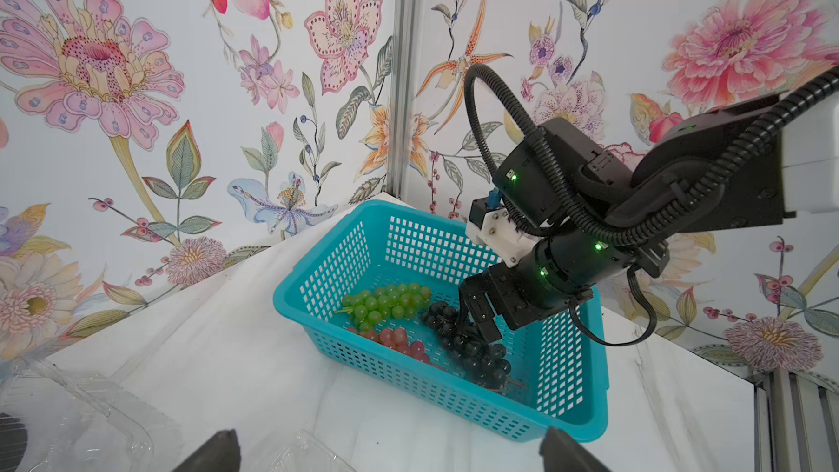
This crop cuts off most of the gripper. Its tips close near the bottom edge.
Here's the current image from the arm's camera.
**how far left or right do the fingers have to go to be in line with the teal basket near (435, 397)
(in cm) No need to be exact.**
Just about 5 centimeters to the right.

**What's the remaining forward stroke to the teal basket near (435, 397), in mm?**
194 millimeters along the approach axis.

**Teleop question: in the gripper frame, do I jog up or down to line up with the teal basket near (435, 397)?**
It's down.

